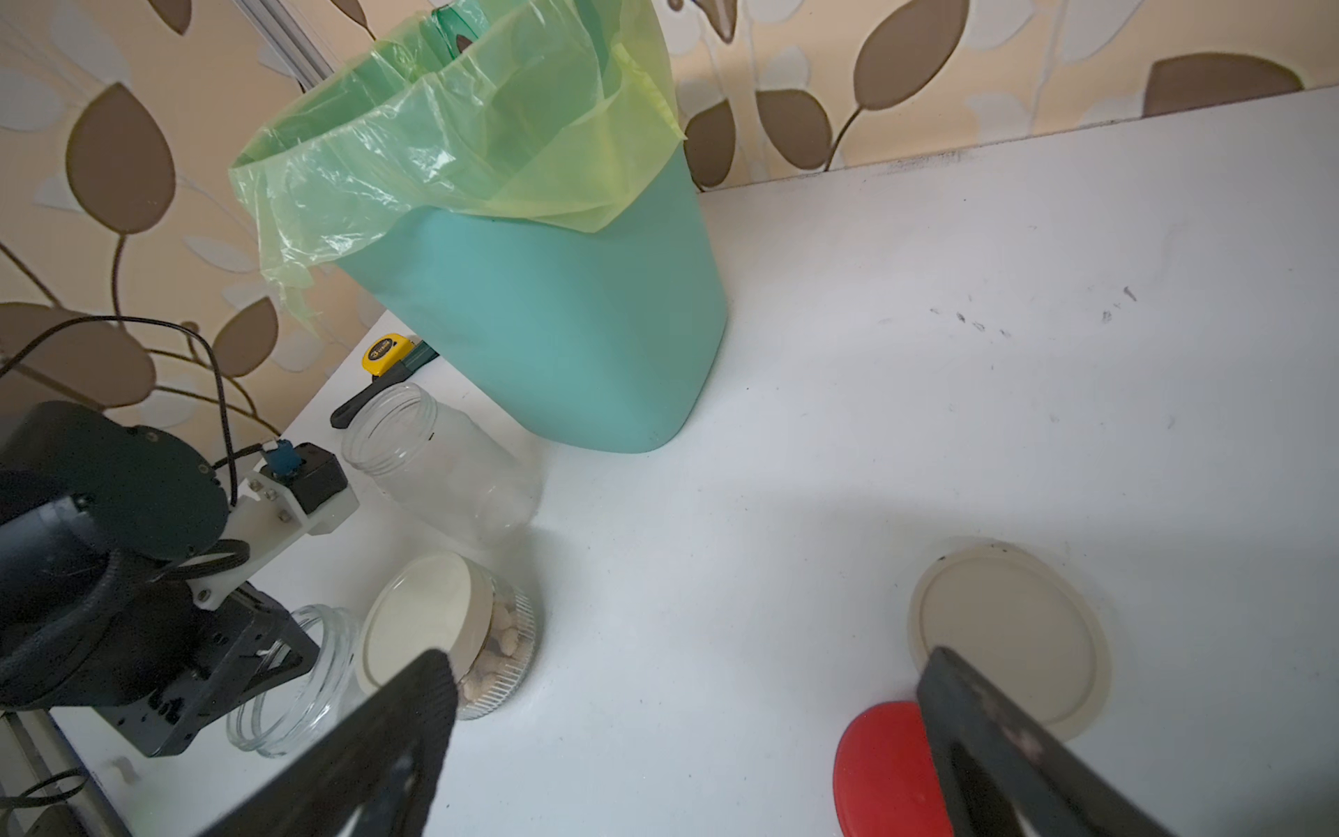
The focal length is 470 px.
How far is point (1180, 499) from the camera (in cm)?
24.3
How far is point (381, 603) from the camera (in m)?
0.302
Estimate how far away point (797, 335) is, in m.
0.401
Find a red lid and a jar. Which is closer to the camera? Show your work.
Red lid: at (886, 782), depth ~ 19.6 cm
Jar: at (415, 443), depth ~ 30.3 cm
Comparison: 19.6 < 30.3
Closer: red lid
